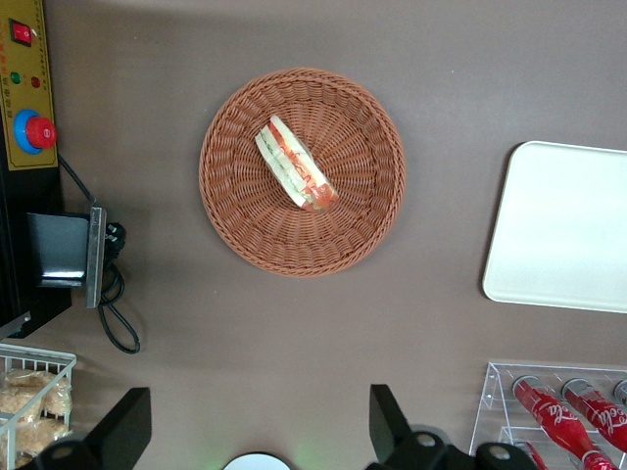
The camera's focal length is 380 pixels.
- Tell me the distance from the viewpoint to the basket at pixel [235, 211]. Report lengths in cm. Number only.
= 58
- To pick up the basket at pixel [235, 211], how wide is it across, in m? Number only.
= 0.30
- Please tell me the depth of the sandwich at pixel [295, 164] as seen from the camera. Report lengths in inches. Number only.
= 20
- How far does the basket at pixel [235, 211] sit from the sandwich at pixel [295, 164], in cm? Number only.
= 13
